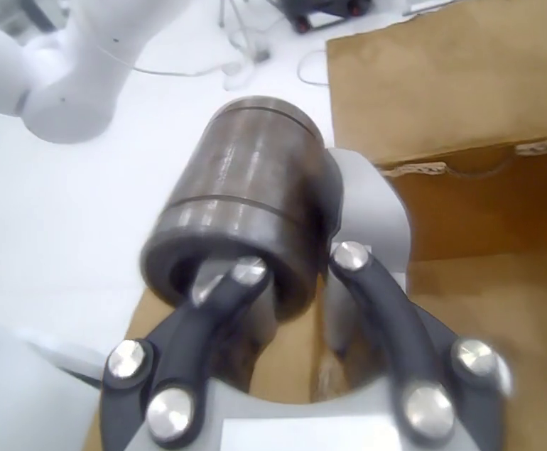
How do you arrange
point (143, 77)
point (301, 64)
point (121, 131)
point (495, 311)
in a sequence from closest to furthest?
1. point (495, 311)
2. point (301, 64)
3. point (121, 131)
4. point (143, 77)

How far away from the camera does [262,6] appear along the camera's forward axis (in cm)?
288.0

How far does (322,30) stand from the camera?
2.34 meters

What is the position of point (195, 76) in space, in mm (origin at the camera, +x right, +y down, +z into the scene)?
(-635, -1179, 2678)

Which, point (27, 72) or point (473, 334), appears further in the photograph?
point (27, 72)

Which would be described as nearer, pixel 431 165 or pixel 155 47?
pixel 431 165

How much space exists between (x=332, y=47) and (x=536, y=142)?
184 millimetres

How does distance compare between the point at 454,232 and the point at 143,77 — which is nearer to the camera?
the point at 454,232

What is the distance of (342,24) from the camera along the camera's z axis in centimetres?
228.4

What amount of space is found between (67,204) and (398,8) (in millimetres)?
2608

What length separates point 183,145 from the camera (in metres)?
2.20

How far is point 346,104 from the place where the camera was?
0.28 m

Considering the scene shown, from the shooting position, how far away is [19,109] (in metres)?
0.41

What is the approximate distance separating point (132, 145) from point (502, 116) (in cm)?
257.1

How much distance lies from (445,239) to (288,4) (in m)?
2.45

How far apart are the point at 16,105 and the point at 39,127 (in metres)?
0.03

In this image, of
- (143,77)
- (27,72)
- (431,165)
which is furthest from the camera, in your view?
(143,77)

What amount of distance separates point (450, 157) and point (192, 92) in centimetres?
259.9

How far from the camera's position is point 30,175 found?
2842mm

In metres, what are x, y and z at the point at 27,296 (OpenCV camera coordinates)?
(-1.347, 0.387, 2.014)

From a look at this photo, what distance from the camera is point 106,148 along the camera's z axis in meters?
2.59

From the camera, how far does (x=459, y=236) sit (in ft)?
1.05

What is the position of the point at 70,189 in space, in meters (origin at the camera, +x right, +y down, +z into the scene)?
(-1.401, -0.243, 2.460)
